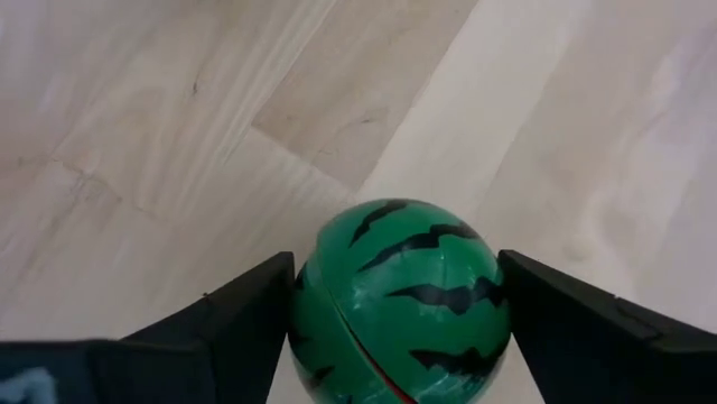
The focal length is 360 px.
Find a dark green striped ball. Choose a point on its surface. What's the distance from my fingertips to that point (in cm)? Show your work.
Where the fingertips would meet: pixel (395, 265), depth ≈ 10.9 cm
Dark green striped ball: pixel (399, 297), depth ≈ 7.7 cm
Forward = object depth - fingertip depth = 7.7 - 10.9 = -3.2 cm
Right of the fingertips ≈ -0.2 cm
Down from the fingertips ≈ 0.2 cm
Distance = √(forward² + right² + down²) = √((-3.2)² + (-0.2)² + 0.2²) = 3.2 cm
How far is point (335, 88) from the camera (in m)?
0.143
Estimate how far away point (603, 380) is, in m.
0.065
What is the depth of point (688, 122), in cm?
18.7
